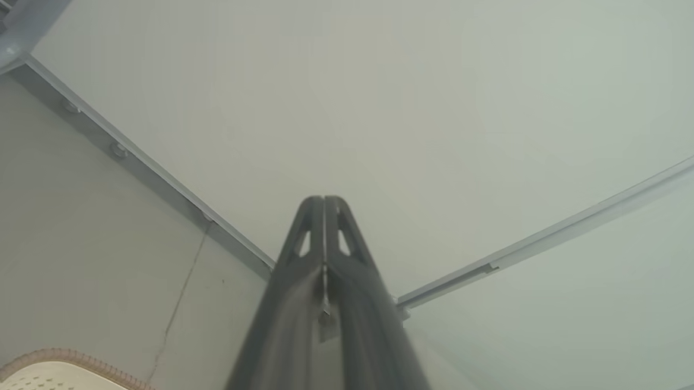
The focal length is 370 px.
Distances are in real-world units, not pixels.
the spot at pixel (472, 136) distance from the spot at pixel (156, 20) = 58.8 cm
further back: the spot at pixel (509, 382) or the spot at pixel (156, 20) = the spot at pixel (509, 382)
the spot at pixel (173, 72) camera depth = 60.1 cm
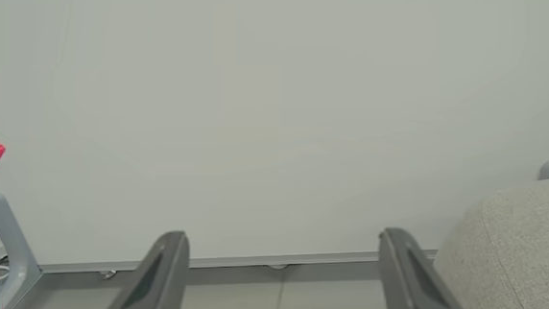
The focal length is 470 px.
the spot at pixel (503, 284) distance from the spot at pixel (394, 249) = 31.6 cm
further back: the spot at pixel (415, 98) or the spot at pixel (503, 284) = the spot at pixel (415, 98)
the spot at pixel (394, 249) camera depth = 9.6 cm
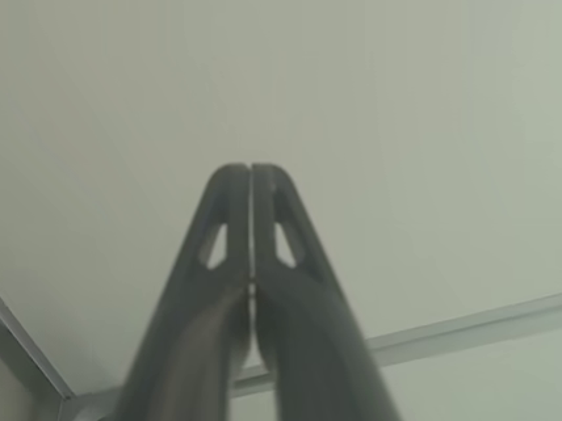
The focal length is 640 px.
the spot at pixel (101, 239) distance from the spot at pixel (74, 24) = 28.7 cm
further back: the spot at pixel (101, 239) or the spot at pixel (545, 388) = the spot at pixel (545, 388)
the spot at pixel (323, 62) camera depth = 66.1 cm
